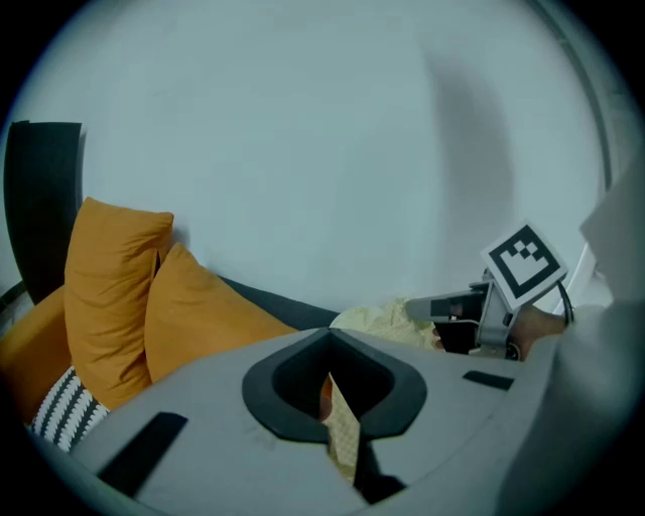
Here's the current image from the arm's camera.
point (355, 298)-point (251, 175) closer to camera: point (251, 175)
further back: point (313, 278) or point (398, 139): point (313, 278)
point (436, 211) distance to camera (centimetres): 23
